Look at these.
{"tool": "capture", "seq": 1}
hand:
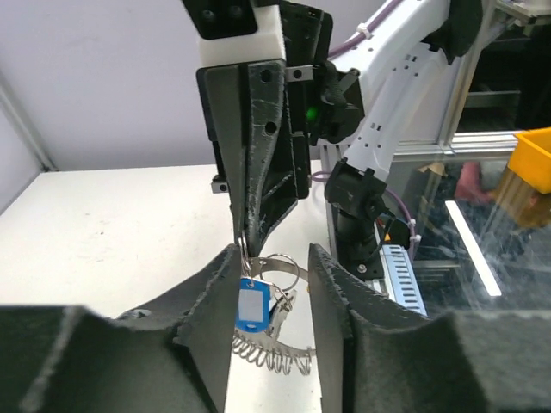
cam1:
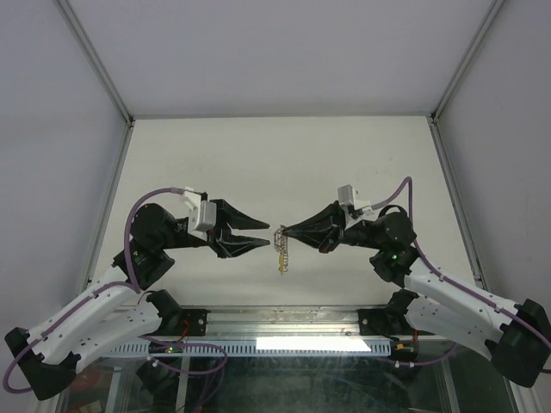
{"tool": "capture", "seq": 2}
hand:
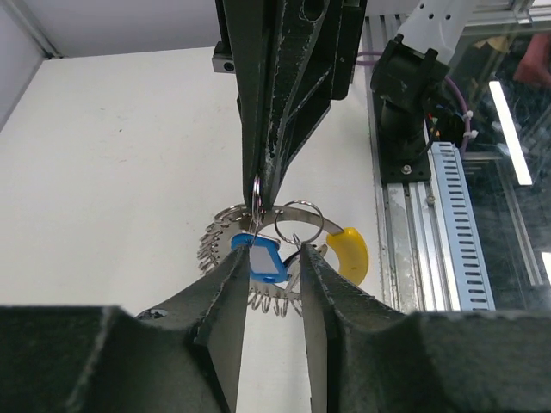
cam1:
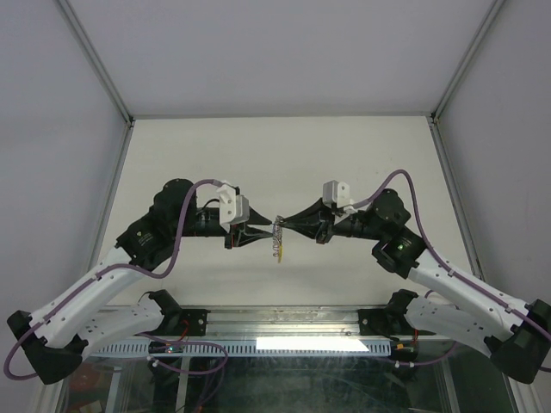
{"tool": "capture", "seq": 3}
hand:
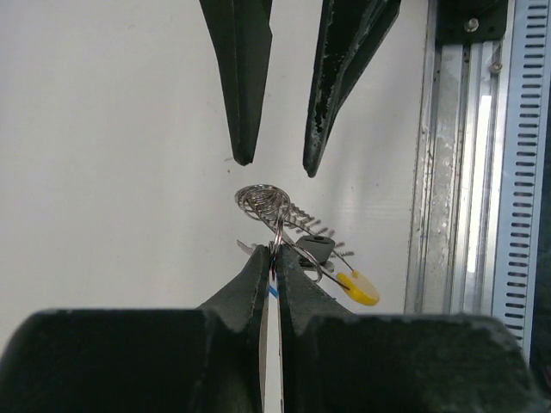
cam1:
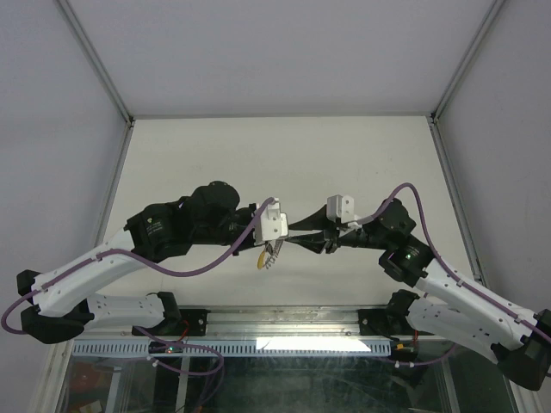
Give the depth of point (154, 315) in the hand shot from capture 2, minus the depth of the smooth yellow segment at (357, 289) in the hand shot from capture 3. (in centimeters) -33 centimetres
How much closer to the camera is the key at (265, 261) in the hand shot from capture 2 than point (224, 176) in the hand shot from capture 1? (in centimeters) 9 centimetres
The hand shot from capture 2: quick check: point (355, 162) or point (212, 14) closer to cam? Point (355, 162)
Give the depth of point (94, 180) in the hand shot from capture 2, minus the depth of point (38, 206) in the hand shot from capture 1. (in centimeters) -18 centimetres
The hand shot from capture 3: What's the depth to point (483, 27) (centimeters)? About 37 centimetres
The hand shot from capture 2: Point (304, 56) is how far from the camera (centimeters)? About 13 centimetres
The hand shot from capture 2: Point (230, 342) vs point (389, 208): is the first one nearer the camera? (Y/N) Y
